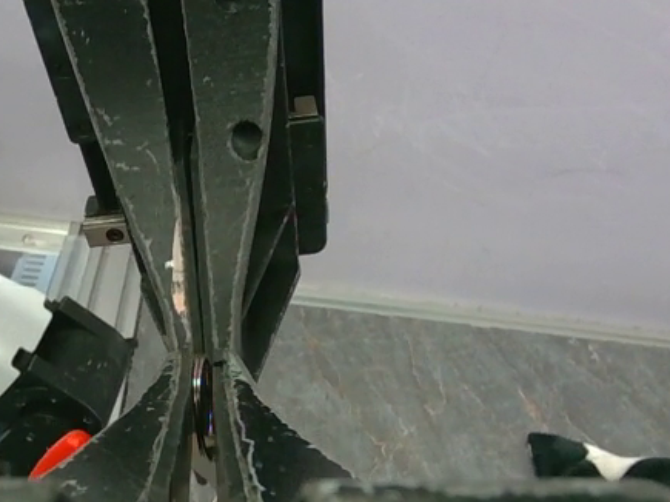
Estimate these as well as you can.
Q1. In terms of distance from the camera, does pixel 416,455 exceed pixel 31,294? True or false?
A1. True.

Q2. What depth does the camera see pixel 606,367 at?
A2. Estimated at 725 mm.

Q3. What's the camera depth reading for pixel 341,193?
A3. Pixel 341,193 sits about 707 mm away.

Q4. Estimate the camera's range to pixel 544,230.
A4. I'd estimate 765 mm.

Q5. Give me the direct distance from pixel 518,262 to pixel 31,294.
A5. Straight line: 558 mm.

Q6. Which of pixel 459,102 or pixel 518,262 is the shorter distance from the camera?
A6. Pixel 459,102 is nearer the lens.

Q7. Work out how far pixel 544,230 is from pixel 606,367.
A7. Straight line: 153 mm.

